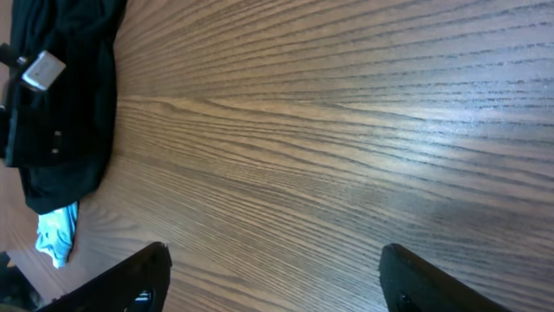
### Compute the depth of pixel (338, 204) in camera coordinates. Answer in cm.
20.4

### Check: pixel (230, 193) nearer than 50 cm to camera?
Yes.

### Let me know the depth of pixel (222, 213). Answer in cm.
27.3

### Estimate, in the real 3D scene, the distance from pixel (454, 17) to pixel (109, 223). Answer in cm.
45.8

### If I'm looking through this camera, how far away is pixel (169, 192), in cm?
32.0

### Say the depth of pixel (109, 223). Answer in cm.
40.5

